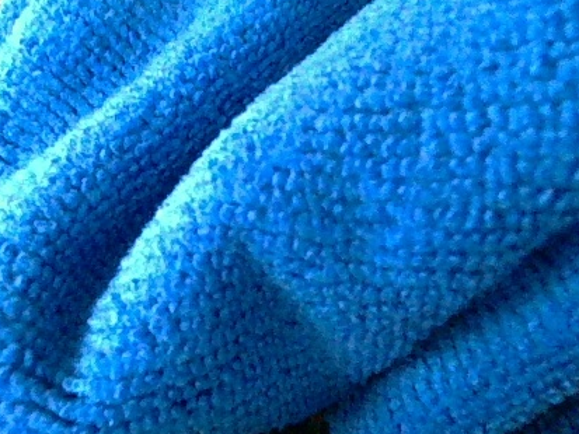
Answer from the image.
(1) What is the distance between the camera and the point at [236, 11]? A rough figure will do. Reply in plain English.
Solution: About 3 inches from the camera.
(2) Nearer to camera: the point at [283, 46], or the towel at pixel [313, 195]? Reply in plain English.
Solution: The towel at pixel [313, 195], it seems.
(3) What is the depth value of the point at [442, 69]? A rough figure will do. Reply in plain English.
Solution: Around 2 inches.
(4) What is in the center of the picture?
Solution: It is a fold of blue, nubbly cloth.
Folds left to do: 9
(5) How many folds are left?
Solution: 9 folds are left.
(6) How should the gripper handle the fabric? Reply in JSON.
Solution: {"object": "fabric", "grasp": "pinch a raised fold", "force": "gentle", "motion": "lift slowly"}
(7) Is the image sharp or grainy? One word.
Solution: Grainy
